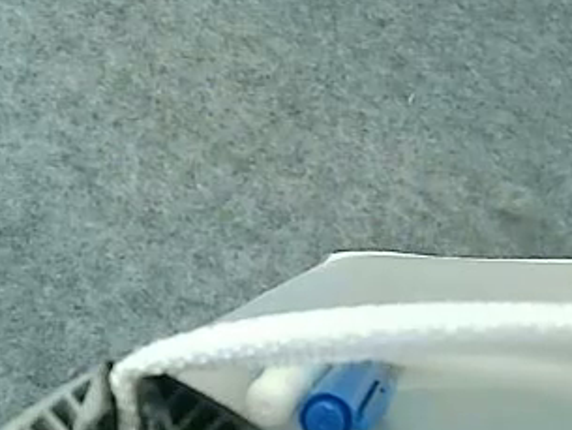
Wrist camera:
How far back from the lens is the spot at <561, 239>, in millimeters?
348 millimeters
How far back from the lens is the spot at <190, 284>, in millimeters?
309 millimeters
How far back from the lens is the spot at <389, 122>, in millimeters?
360 millimeters
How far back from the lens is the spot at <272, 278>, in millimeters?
316 millimeters
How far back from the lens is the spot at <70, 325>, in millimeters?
292 millimeters
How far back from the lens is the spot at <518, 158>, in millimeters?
364 millimeters
